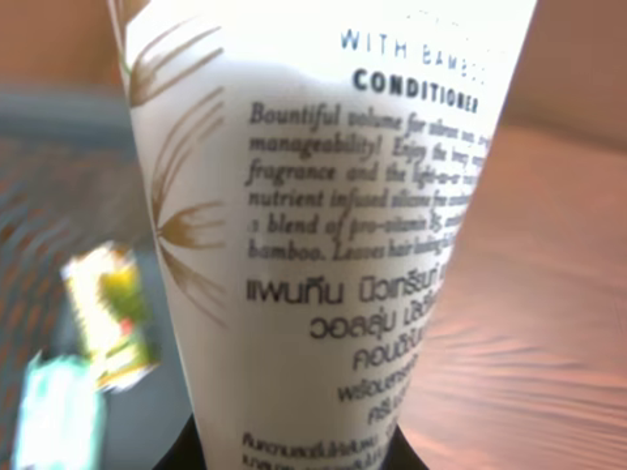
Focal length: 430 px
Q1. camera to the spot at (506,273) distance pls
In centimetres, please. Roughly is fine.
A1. Roughly 49 centimetres

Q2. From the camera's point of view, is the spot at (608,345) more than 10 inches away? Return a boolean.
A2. True

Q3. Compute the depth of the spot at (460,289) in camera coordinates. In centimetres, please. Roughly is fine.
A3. Roughly 48 centimetres

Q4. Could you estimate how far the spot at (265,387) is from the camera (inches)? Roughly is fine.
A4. Roughly 2 inches

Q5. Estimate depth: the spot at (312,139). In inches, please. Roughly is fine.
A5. Roughly 2 inches

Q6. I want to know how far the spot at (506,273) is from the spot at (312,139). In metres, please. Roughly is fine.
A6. Roughly 0.49 metres

